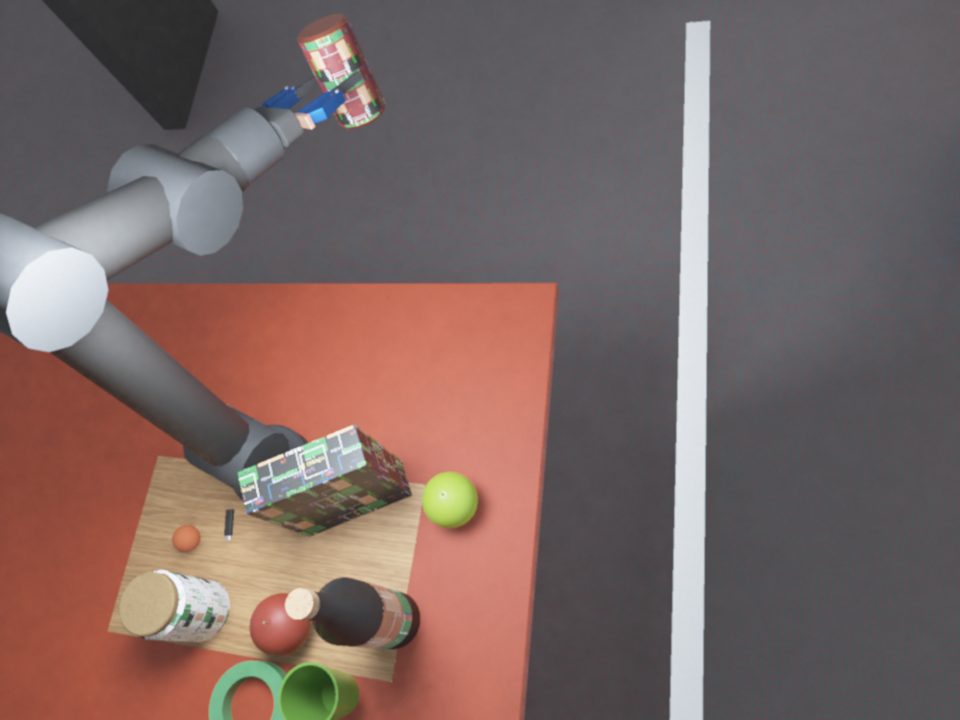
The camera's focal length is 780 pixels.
* **distance the cup at (x=317, y=693) to the can at (x=338, y=64) (metres):** 0.807
* **3D distance between the box at (x=325, y=483) and the bottle at (x=357, y=614) (metres):** 0.170
* **3D dist the surface at (x=869, y=513) to the surface at (x=901, y=237) (metres):** 0.725
* **the box at (x=325, y=483) depth from viewpoint (metres):** 0.967
* **camera-to-can at (x=338, y=64) distance (metres):** 0.939
* **farther from viewpoint the cup at (x=317, y=693) vs the surface at (x=869, y=513):** surface at (x=869, y=513)
* **depth to the bottle at (x=357, y=614) (metres):** 0.874
